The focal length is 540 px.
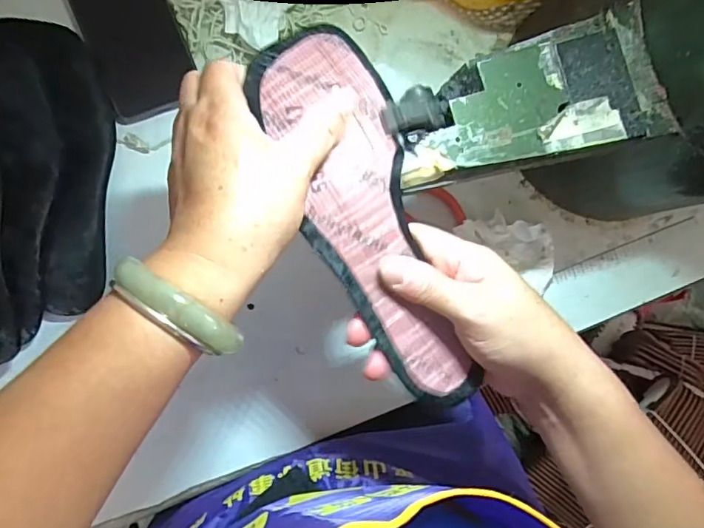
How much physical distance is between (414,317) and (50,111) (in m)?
0.326

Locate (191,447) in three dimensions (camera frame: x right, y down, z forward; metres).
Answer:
(-0.139, 0.159, 0.466)

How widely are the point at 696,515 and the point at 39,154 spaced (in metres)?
0.496

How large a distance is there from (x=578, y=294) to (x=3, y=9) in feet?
1.922

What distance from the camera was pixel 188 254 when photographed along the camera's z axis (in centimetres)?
24.7

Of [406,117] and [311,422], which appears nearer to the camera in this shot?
[406,117]

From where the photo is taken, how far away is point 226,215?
253 millimetres

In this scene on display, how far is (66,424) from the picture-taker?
213 millimetres

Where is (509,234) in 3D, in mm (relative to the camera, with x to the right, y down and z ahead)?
(152, -28, 520)

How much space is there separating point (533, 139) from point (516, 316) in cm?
11.8

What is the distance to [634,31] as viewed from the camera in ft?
1.152

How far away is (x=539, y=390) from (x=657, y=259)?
33.8cm

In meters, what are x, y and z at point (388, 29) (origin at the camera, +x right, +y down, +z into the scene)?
(0.035, -0.224, 0.513)

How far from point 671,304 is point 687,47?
4.113 feet

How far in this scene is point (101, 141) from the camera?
456mm

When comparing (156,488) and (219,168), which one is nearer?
(219,168)

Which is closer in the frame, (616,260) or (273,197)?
(273,197)

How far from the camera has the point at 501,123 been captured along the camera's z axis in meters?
0.332

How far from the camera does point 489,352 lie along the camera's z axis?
29.1 cm

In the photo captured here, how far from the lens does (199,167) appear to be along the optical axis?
26.2 centimetres

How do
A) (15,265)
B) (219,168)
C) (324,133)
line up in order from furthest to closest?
1. (15,265)
2. (324,133)
3. (219,168)

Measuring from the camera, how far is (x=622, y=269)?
0.550 metres

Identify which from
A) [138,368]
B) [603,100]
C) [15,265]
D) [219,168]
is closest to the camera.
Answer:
[138,368]
